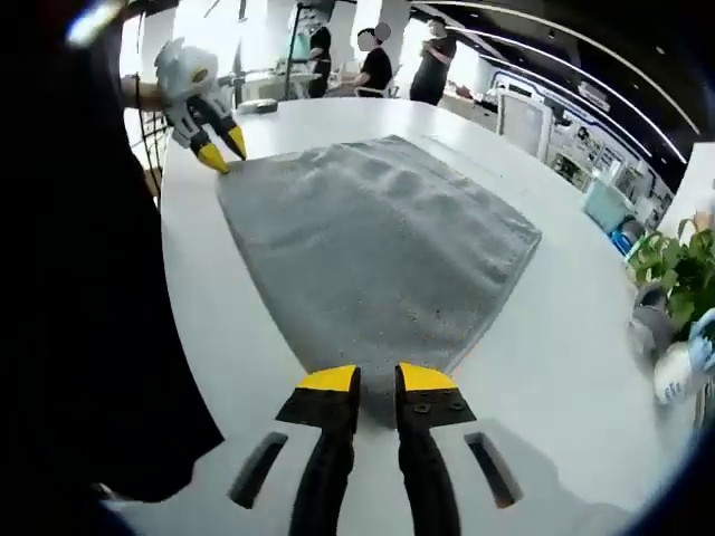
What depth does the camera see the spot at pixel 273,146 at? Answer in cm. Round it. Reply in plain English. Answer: Looking through the camera, the spot at pixel 273,146 is about 35 centimeters away.
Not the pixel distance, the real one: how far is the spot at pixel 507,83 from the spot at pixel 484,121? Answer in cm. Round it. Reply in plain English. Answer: The distance from the spot at pixel 507,83 to the spot at pixel 484,121 is 410 centimeters.
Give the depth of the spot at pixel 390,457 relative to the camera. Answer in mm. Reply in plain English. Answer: The camera is separated from the spot at pixel 390,457 by 105 millimeters.
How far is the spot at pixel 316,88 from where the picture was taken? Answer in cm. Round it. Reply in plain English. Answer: The range from the camera to the spot at pixel 316,88 is 201 centimeters.
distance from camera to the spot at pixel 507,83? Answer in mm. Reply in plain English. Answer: The distance from the camera to the spot at pixel 507,83 is 3998 millimeters.
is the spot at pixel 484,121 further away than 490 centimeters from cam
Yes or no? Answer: No.
